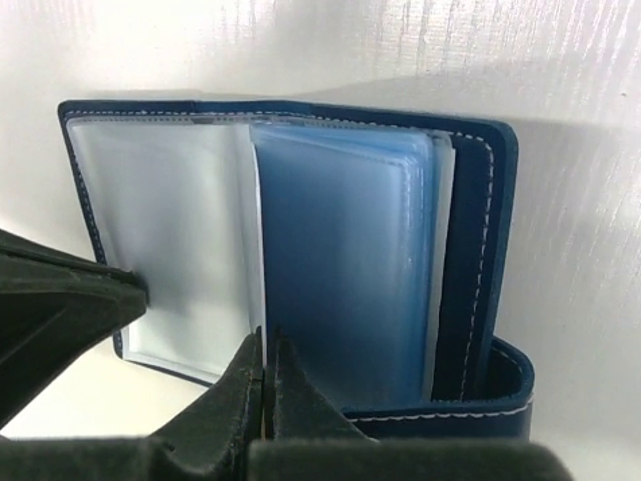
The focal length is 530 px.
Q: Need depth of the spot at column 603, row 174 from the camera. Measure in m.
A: ~0.121 metres.
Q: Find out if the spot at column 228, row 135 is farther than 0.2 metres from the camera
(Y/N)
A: N.
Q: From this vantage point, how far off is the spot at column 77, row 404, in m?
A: ~0.249 metres.
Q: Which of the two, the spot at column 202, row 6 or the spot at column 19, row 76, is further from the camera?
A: The spot at column 19, row 76.
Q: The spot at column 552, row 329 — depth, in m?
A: ~0.136 metres.
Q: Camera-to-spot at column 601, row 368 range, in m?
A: ~0.134 metres.
